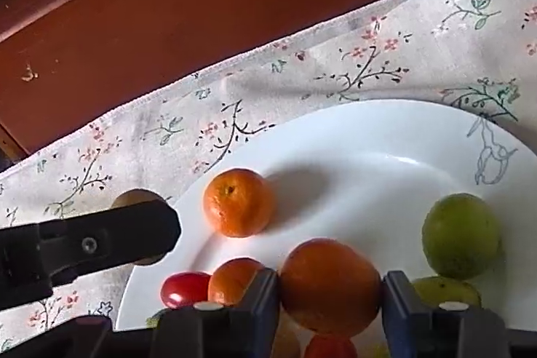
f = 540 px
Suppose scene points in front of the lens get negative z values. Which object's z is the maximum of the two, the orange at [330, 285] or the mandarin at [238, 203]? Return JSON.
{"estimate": "the orange"}
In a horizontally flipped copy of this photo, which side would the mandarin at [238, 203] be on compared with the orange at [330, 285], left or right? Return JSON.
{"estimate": "right"}
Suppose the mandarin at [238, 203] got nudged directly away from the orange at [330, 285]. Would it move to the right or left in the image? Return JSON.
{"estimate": "left"}
